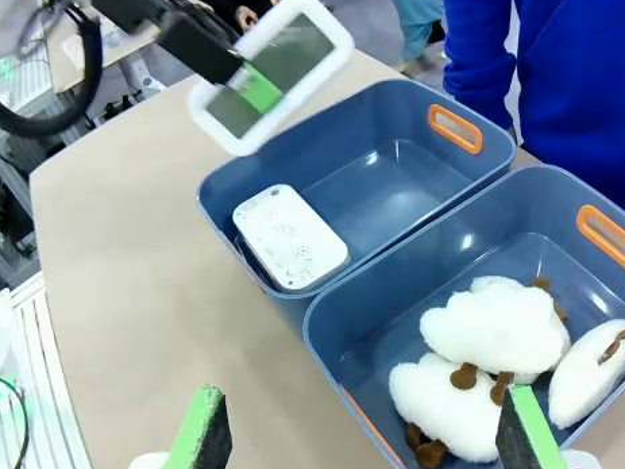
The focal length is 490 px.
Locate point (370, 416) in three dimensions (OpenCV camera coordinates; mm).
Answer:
(47, 151, 384)

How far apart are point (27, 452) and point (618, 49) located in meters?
0.890

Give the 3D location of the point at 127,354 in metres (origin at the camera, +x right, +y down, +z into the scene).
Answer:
(-0.197, 0.123, 0.483)

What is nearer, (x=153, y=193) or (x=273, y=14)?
(x=273, y=14)

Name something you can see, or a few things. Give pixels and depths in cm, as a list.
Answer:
- plush sheep [502, 326]: 32.5 cm

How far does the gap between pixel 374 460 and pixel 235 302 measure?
0.714ft

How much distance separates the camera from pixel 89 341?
1.658 feet

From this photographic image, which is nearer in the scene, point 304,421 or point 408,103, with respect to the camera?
point 304,421

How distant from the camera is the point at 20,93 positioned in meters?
1.534

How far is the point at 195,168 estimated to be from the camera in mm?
666

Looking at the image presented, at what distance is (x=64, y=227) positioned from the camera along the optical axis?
25.70 inches

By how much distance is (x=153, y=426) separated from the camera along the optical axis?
16.59 inches

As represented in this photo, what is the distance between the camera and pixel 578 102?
0.460 metres

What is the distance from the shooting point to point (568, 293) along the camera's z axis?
0.412 metres

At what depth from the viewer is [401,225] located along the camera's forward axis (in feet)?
1.671

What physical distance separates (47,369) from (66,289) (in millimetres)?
211

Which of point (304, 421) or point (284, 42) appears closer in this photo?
point (284, 42)

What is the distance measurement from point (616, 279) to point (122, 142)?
0.727 m
